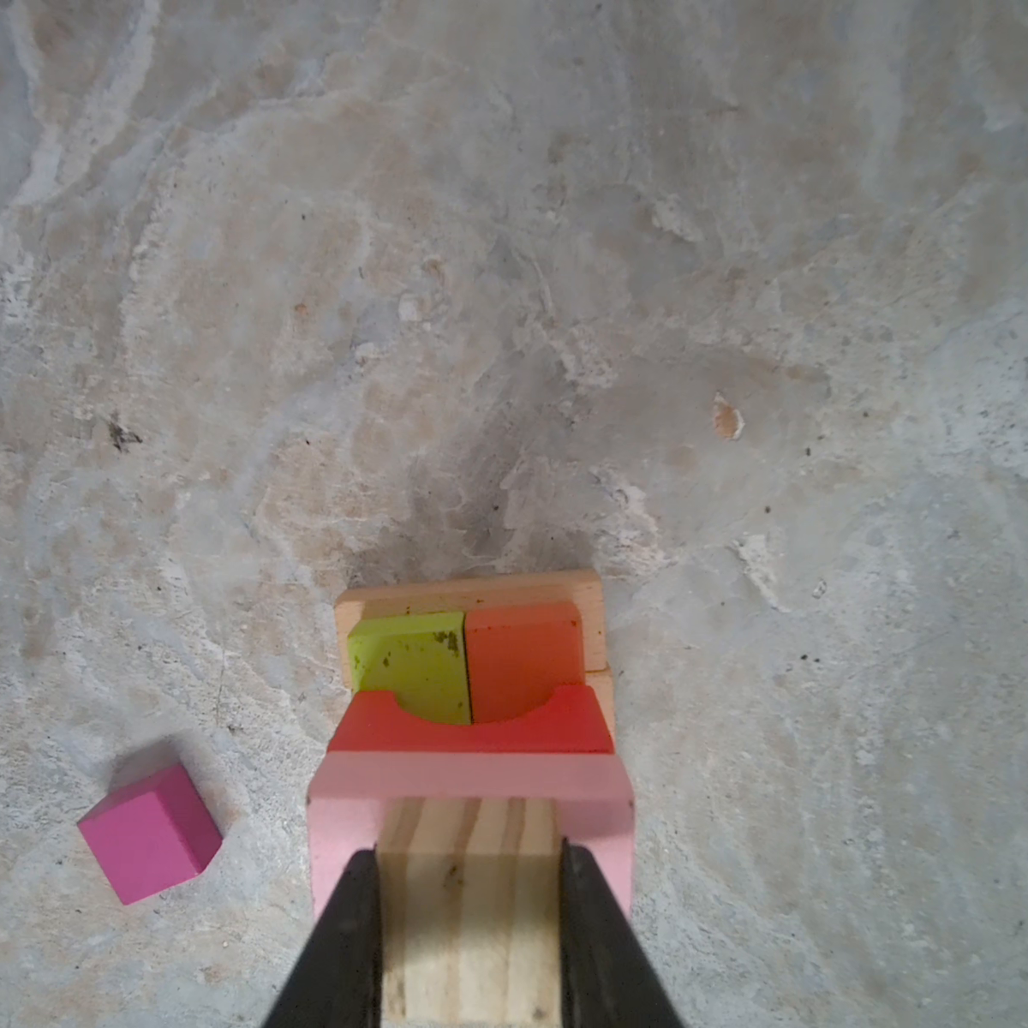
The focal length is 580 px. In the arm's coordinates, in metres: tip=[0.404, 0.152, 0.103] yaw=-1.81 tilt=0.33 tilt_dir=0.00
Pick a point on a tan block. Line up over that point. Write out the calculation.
Tan block: at (463, 943)
Going straight down, the gripper lands at: (467, 884)
Offset right in the picture ~ 0.001 m
Offset up in the picture ~ -0.007 m
Picture right, in the arm's axes = (cos(yaw), sin(yaw)) = (cos(-1.81), sin(-1.81)) = (-0.237, -0.972)
Picture up, in the arm's axes = (-sin(yaw), cos(yaw)) = (0.972, -0.237)
Move = offset right * picture right + offset up * picture up = 0.001 * (-0.237, -0.972) + (-0.007) * (0.972, -0.237) = (-0.007, 0.001) m
New position = tip + move = (0.404, 0.152) + (-0.007, 0.001) = (0.397, 0.153) m
Distance to move = sqrt((-0.007)**2 + 0.001**2) = 0.007 m
Lined up before moving (within 0.02 m)? 0.007 < 0.02, so yes
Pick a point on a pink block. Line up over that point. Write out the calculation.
Pink block: at (463, 782)
Going straight down, the gripper lands at: (467, 884)
Offset right in the picture ~ -0.002 m
Offset up in the picture ~ 0.008 m
Picture right, in the arm's axes = (cos(yaw), sin(yaw)) = (cos(-1.81), sin(-1.81)) = (-0.237, -0.972)
Picture up, in the arm's axes = (-sin(yaw), cos(yaw)) = (0.972, -0.237)
Move = offset right * picture right + offset up * picture up = -0.002 * (-0.237, -0.972) + 0.008 * (0.972, -0.237) = (0.008, 0.000) m
New position = tip + move = (0.404, 0.152) + (0.008, 0.000) = (0.412, 0.152) m
Distance to move = sqrt(0.008**2 + 0.000**2) = 0.008 m
Lined up before moving (within 0.02 m)? 0.008 < 0.02, so yes
